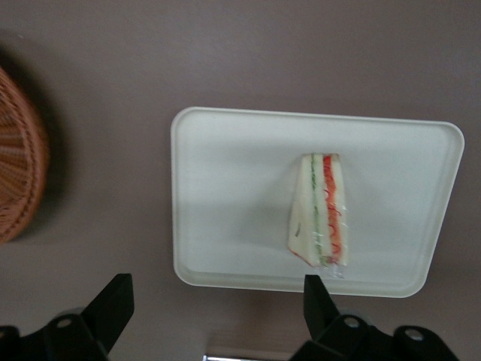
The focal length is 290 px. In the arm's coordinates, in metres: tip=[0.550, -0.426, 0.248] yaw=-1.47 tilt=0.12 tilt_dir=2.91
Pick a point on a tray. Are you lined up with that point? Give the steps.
Tray: at (226, 195)
Where the gripper would land: (239, 173)
Gap right in the image ~ -0.018 m
Gap up in the image ~ -0.031 m
Image right, in the arm's axes = (cos(yaw), sin(yaw)) = (cos(-1.47), sin(-1.47)) = (0.101, -0.995)
Image up, in the arm's axes = (-sin(yaw), cos(yaw)) = (0.995, 0.101)
Move = gap right * image right + gap up * image up = -0.018 * (0.101, -0.995) + (-0.031) * (0.995, 0.101) = (-0.033, 0.015) m
Target = tip + move = (0.550, -0.426) + (-0.033, 0.015) = (0.517, -0.411) m
Distance to move = sqrt((-0.033)**2 + 0.015**2) = 0.036 m
Lined up (within 0.02 m)? 0.036 >= 0.02, so no
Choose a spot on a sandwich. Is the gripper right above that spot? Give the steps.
Sandwich: at (320, 209)
Where the gripper would land: (239, 173)
Gap right in the image ~ 0.099 m
Gap up in the image ~ -0.029 m
Image right, in the arm's axes = (cos(yaw), sin(yaw)) = (cos(-1.47), sin(-1.47)) = (0.101, -0.995)
Image up, in the arm's axes = (-sin(yaw), cos(yaw)) = (0.995, 0.101)
Move = gap right * image right + gap up * image up = 0.099 * (0.101, -0.995) + (-0.029) * (0.995, 0.101) = (-0.019, -0.101) m
Target = tip + move = (0.550, -0.426) + (-0.019, -0.101) = (0.531, -0.527) m
Distance to move = sqrt((-0.019)**2 + (-0.101)**2) = 0.103 m
Lined up (within 0.02 m)? 0.103 >= 0.02, so no
